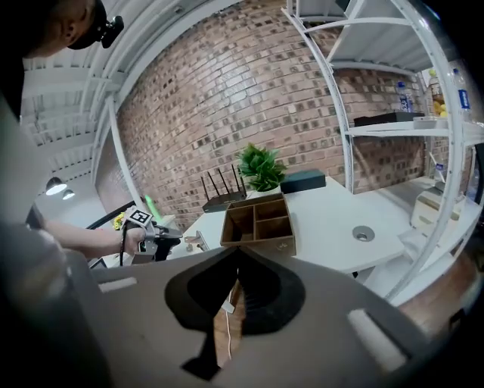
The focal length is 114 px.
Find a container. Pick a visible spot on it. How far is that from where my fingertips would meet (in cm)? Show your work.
Where the fingertips would meet: pixel (233, 245), depth: about 10.7 cm
Container: pixel (258, 244), depth: about 26.2 cm
Ahead = object depth - fingertip depth = 26.2 - 10.7 = 15.5 cm
Right of the fingertips: about 5.1 cm
Down from the fingertips: about 7.5 cm
Distance = sqrt(ahead^2 + right^2 + down^2) = sqrt(15.5^2 + 5.1^2 + 7.5^2) = 18.0 cm
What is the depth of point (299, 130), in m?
0.57
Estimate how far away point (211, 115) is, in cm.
68.7
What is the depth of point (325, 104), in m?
0.46
